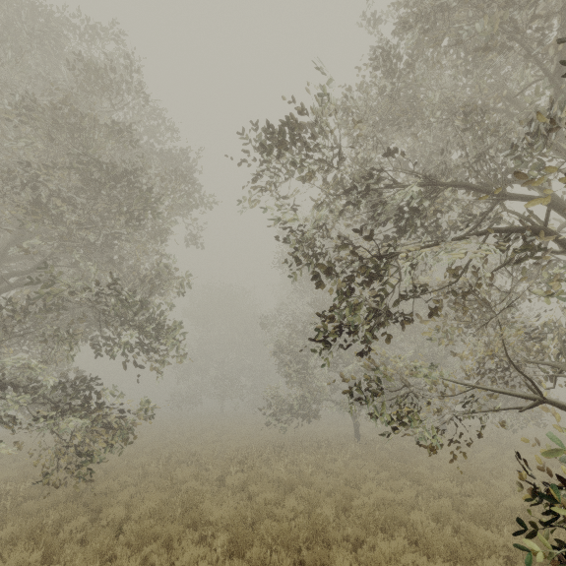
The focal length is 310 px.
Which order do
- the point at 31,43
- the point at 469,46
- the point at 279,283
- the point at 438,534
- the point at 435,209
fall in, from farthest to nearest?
the point at 279,283
the point at 31,43
the point at 438,534
the point at 469,46
the point at 435,209

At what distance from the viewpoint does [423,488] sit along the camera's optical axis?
9.54 m

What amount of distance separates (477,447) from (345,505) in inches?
461

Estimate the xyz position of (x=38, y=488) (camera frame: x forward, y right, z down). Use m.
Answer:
(10.61, -7.92, 6.70)

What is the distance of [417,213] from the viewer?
15.5 feet

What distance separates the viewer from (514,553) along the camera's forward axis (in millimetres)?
5968

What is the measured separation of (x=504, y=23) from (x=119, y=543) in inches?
461

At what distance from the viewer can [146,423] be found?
2932 cm

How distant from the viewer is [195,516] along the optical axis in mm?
7421

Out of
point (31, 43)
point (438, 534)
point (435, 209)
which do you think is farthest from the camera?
point (31, 43)

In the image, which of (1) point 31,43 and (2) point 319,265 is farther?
(1) point 31,43

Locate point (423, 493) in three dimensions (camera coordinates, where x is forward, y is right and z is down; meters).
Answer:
(8.74, 3.99, 5.94)

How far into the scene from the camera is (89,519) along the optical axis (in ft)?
27.7

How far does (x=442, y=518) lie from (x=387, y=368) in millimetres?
5519

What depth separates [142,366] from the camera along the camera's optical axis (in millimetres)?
9601

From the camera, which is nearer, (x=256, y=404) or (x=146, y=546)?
(x=146, y=546)

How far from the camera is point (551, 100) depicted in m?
3.53

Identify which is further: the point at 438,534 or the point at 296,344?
the point at 296,344

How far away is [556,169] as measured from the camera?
2.42m

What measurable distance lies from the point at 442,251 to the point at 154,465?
13286 millimetres

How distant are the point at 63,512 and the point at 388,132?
1217 cm

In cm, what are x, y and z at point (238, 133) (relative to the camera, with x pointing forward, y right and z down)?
(506, -69, -239)

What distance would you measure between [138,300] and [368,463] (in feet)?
33.0
